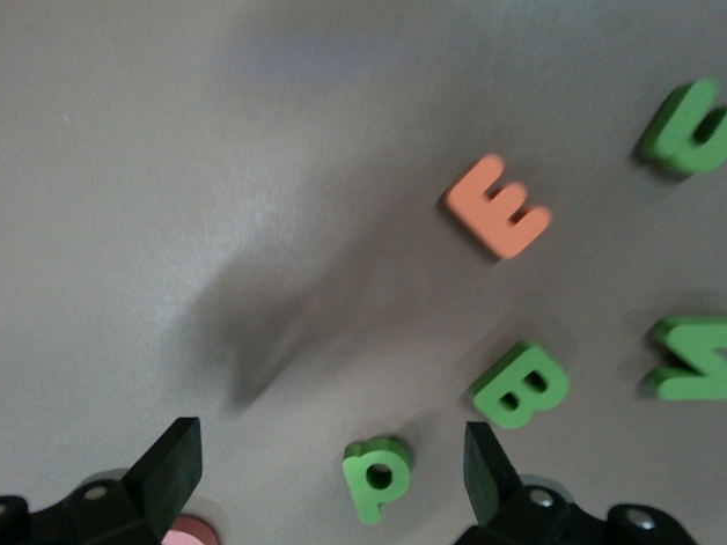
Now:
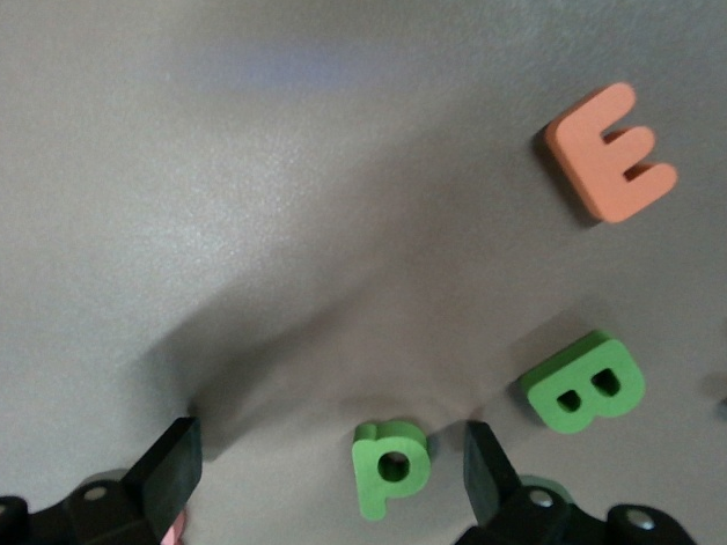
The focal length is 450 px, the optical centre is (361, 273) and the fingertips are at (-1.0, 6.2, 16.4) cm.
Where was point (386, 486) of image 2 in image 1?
[376, 493]
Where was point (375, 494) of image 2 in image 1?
[369, 501]
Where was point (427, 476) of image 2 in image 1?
[408, 481]
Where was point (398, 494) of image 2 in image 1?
[387, 499]
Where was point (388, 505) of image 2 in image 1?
[381, 509]
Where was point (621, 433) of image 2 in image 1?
[560, 422]
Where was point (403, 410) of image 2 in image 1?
[380, 427]
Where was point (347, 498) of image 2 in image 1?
[346, 504]
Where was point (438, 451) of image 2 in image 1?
[415, 459]
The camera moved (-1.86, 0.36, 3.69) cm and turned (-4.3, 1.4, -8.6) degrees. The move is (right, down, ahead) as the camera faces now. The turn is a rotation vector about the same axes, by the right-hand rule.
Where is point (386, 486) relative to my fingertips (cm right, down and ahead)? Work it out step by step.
Match in image 1: (376, 493)
Lens distortion: small
Without the rotation = (376, 493) rotated by (4.3, -1.4, 8.6) degrees = (335, 452)
Parallax in x = 335 - 386 = -51 px
Pixels from centre = 335 - 361 = -26 px
Depth = (focal length * move right - pixels from centre * move ahead) / parallax = (450 * (-1.86) - (-26) * 3.69) / (-51) = (-837 - (-95.94)) / (-51) = -741.06 / (-51) = 14.5 cm
Right of the camera = (x - centre x) * depth / focal length = (386 - 361) * 14.5 / 450 = 0.8 cm
Down from the camera = (y - centre y) * depth / focal length = (486 - 273) * 14.5 / 450 = 6.9 cm
Offset = (right, down, depth) - fingertips = (0.8, 6.9, 14.5) - (-1.0, 6.2, 16.4) = (1.8, 0.7, -1.9) cm
Would closing now pinch that exact spot? yes
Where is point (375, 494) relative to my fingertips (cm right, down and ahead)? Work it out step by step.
Match in image 1: (369, 501)
Lens distortion: small
Without the rotation = (369, 501) rotated by (4.3, -1.4, 8.6) degrees = (327, 458)
Parallax in x = 327 - 375 = -48 px
Pixels from centre = 327 - 361 = -34 px
Depth = (focal length * move right - pixels from centre * move ahead) / parallax = (450 * (-1.86) - (-34) * 3.69) / (-48) = (-837 - (-125.46)) / (-48) = -711.54 / (-48) = 14.8 cm
Right of the camera = (x - centre x) * depth / focal length = (375 - 361) * 14.8 / 450 = 0.5 cm
Down from the camera = (y - centre y) * depth / focal length = (494 - 273) * 14.8 / 450 = 7.3 cm
Offset = (right, down, depth) - fingertips = (0.5, 7.3, 14.8) - (-1.0, 6.2, 16.4) = (1.5, 1.1, -1.6) cm
Would closing now pinch that exact spot? yes
